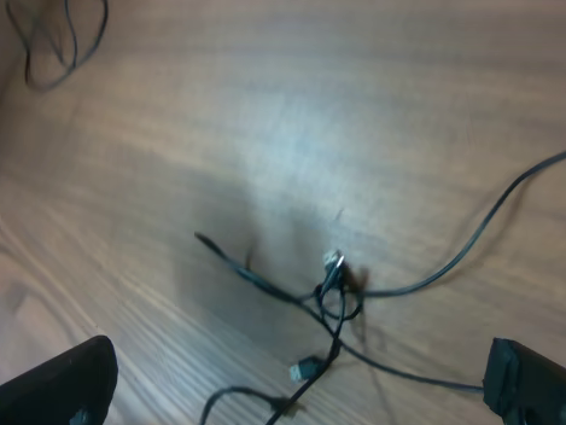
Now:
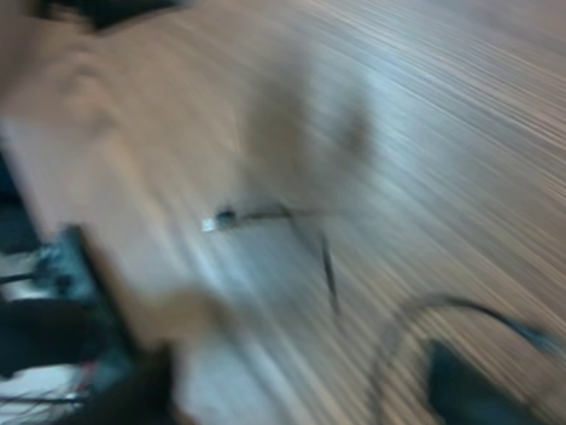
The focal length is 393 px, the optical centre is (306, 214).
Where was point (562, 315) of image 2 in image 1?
[410, 360]
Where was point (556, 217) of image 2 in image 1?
[385, 284]
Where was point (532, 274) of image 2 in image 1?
[382, 334]
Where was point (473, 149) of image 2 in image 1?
[317, 245]
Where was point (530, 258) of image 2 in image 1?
[377, 322]
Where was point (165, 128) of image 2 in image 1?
[77, 285]
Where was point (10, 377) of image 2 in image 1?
out of view
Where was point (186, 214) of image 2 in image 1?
hidden
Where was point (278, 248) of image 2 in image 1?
[194, 369]
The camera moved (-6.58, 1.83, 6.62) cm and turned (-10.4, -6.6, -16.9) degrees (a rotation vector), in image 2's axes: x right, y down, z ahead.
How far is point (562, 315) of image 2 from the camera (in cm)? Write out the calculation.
Match in image 1: (410, 360)
Lens distortion: small
With the camera's turn undone = (410, 360) rotated by (10.4, 6.6, 16.9) degrees = (416, 317)
Disparity in x = 416 - 562 = -146 px
Pixels from centre = 416 - 306 = 110 px
Depth = (focal length * move right - pixels from centre * move ahead) / disparity = (393 * (-6.58) - 110 * 6.62) / (-146) = (-2585.94 - 728.2) / (-146) = -3314.14 / (-146) = 22.7 cm
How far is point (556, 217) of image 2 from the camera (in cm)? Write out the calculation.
Match in image 1: (385, 284)
Lens distortion: small
With the camera's turn undone = (385, 284) rotated by (10.4, 6.6, 16.9) degrees = (417, 240)
Disparity in x = 417 - 556 = -139 px
Pixels from centre = 417 - 306 = 111 px
Depth = (focal length * move right - pixels from centre * move ahead) / disparity = (393 * (-6.58) - 111 * 6.62) / (-139) = (-2585.94 - 734.82) / (-139) = -3320.76 / (-139) = 23.9 cm
